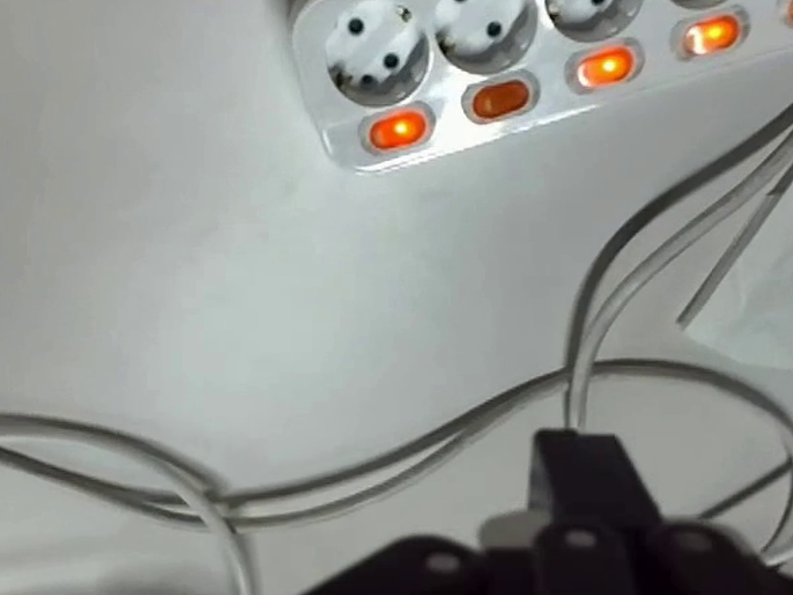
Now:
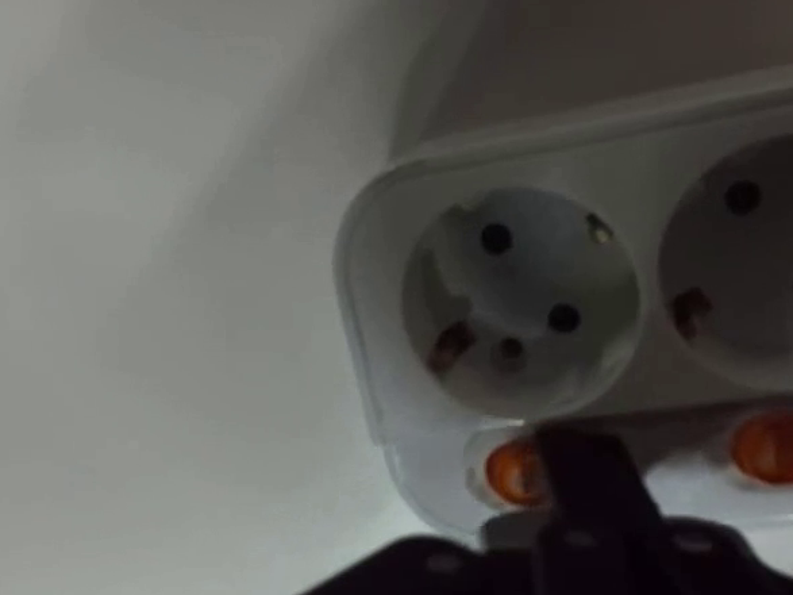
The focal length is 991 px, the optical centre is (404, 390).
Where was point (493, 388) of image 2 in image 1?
[366, 99]
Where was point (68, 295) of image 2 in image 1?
[111, 93]
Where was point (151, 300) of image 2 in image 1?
[162, 89]
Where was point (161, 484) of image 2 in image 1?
[177, 196]
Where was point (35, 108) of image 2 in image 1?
out of view
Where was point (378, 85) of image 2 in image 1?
out of view
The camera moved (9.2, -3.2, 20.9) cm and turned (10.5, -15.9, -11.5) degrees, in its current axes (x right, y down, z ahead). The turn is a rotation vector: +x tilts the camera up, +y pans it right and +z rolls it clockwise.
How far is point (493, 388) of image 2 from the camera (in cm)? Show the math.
Match in image 1: (366, 99)
Lens distortion: small
With the camera's turn undone = (366, 99) rotated by (-10.5, 15.9, 11.5) degrees = (682, 308)
Disparity in x = 682 − 493 = 189 px
Pixels from centre = 682 − 404 = 278 px
Depth = (focal length × move right − pixels from centre × move ahead) ÷ disparity = (991 × 9.2 − 278 × 20.9) ÷ 189 = (9117.2 − 5810.2) ÷ 189 = 3307 ÷ 189 = 17.5 cm
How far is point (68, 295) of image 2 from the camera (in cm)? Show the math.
Match in image 1: (111, 93)
Lens distortion: small
With the camera's turn undone = (111, 93) rotated by (-10.5, 15.9, 11.5) degrees = (441, 267)
Disparity in x = 441 − 68 = 373 px
Pixels from centre = 441 − 404 = 37 px
Depth = (focal length × move right − pixels from centre × move ahead) ÷ disparity = (991 × 9.2 − 37 × 20.9) ÷ 373 = (9117.2 − 773.3) ÷ 373 = 8343.9 ÷ 373 = 22.4 cm
